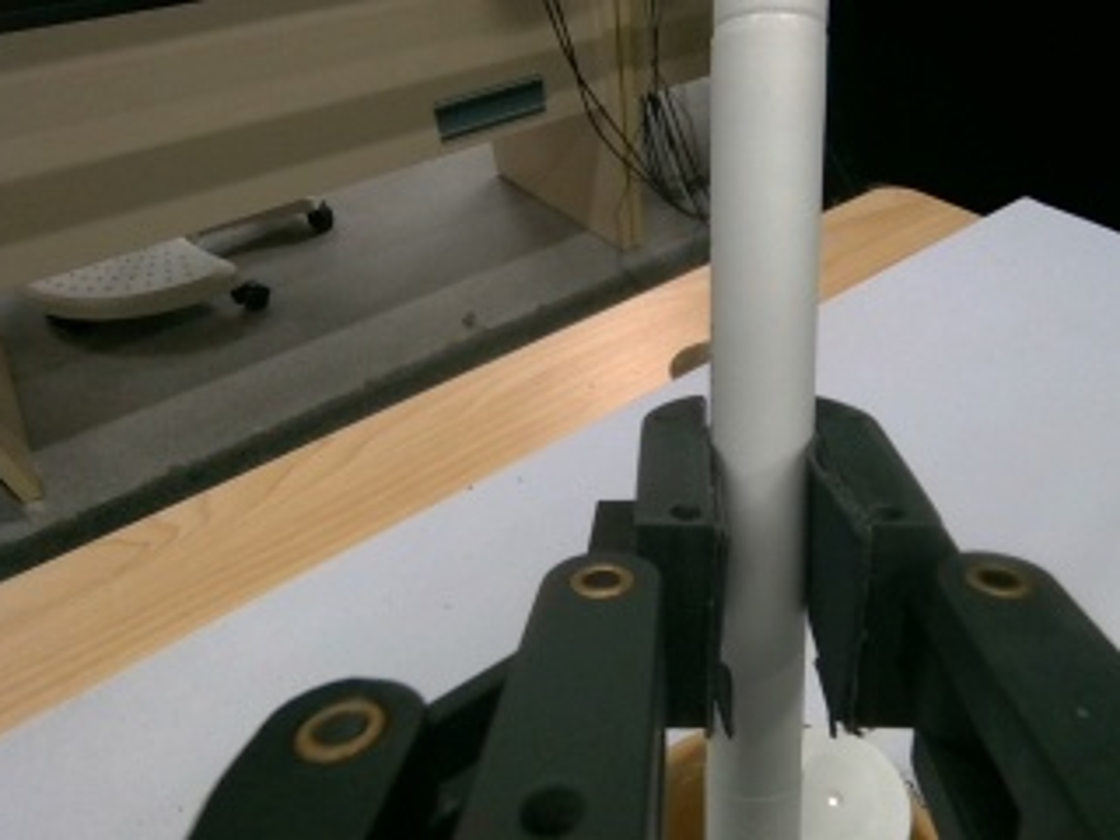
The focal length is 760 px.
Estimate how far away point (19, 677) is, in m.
0.275
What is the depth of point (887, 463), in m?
0.087
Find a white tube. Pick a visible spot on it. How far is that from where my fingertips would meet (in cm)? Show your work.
Where the fingertips would meet: at (738, 470), depth: about 11.4 cm
White tube: at (764, 404), depth: about 8.9 cm
Ahead = object depth - fingertip depth = 8.9 - 11.4 = -2.5 cm
Right of the fingertips: about 0.1 cm
Down from the fingertips: about -0.9 cm
Distance = sqrt(ahead^2 + right^2 + down^2) = sqrt((-2.5)^2 + 0.1^2 + (-0.9)^2) = 2.7 cm
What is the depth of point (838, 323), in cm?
39.4
